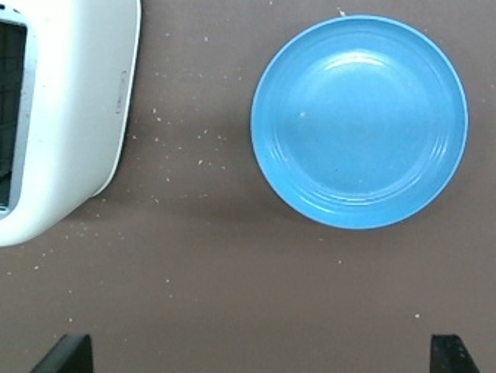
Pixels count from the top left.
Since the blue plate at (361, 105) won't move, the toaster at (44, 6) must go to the right in the image to meet it.
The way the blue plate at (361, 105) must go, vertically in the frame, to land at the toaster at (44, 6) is up.
